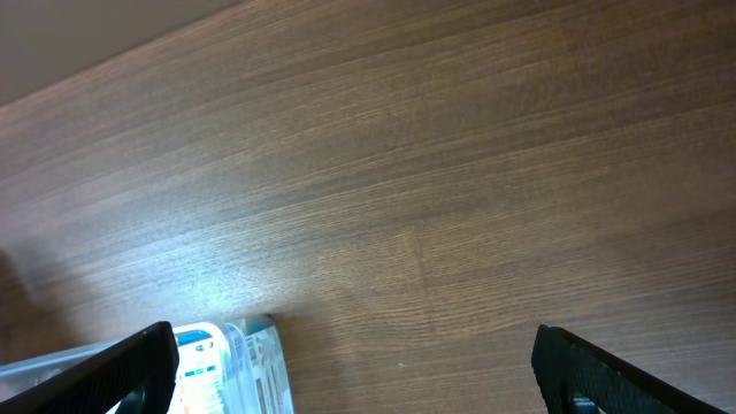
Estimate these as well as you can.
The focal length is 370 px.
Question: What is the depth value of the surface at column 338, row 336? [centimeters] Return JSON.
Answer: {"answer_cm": 33.3}

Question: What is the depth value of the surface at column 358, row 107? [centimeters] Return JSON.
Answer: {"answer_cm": 35.7}

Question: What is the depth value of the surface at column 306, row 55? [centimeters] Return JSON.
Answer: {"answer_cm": 37.7}

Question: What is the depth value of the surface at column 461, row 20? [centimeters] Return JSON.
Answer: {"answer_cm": 34.6}

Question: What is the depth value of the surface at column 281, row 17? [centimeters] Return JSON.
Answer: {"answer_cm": 38.9}

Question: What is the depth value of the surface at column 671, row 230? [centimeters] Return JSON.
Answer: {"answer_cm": 28.6}

